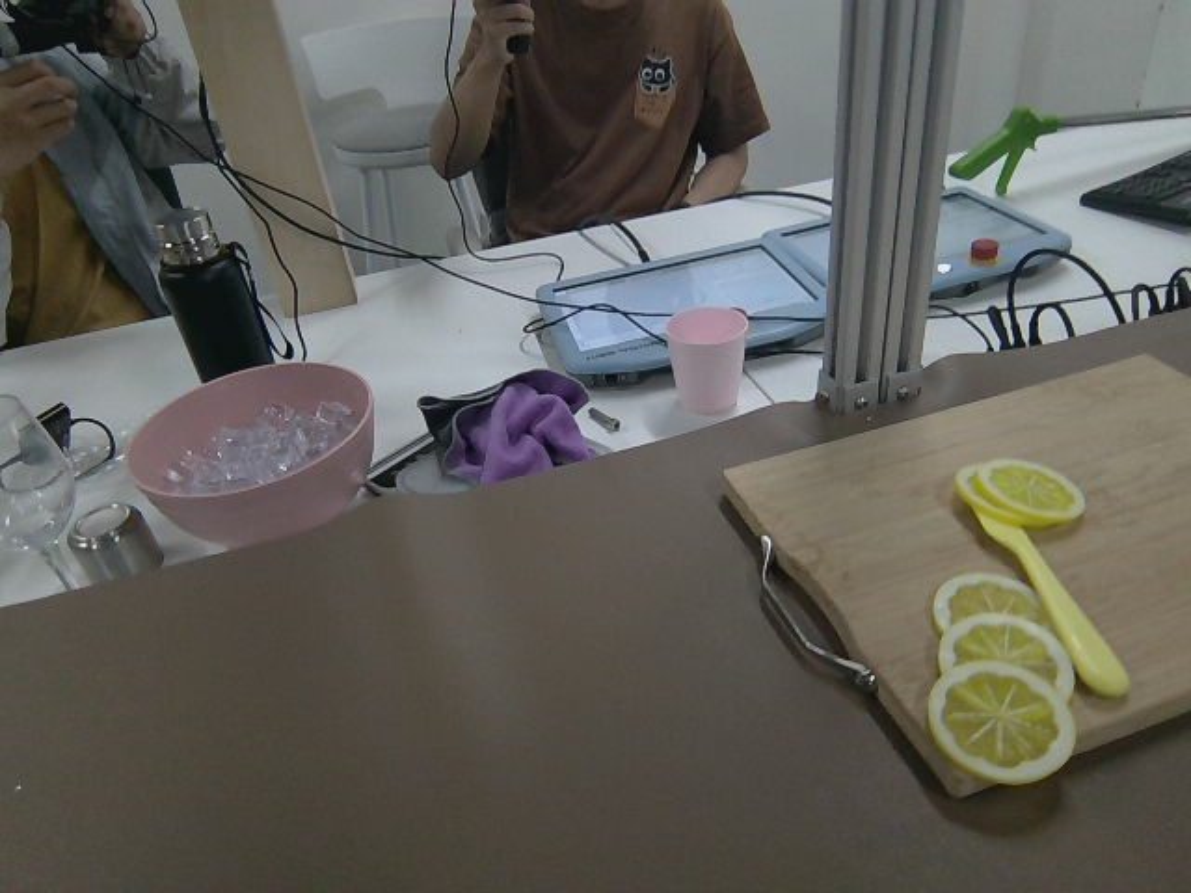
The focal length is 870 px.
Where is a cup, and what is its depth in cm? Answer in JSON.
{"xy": [704, 335], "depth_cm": 80.5}
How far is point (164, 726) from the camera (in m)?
0.448
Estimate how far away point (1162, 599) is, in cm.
42.8
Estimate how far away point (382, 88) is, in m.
2.093
